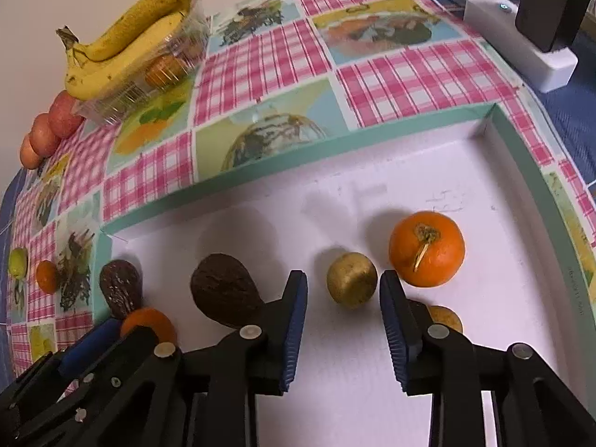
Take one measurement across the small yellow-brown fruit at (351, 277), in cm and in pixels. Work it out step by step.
Physical size ~ 2.7 cm
Edge pixels: (351, 252), (351, 308)
Size in pixels = 308 - 252 = 56 px
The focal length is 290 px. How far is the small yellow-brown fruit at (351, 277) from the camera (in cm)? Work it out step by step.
Distance = focal length * physical size / size in pixels = 290 * 2.7 / 56 = 14.0 cm
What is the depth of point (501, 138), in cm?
14.8
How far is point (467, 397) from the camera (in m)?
0.05
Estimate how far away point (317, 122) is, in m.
0.19
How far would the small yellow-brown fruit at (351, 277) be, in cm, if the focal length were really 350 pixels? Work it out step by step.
Distance = focal length * physical size / size in pixels = 350 * 2.7 / 56 = 16.9 cm
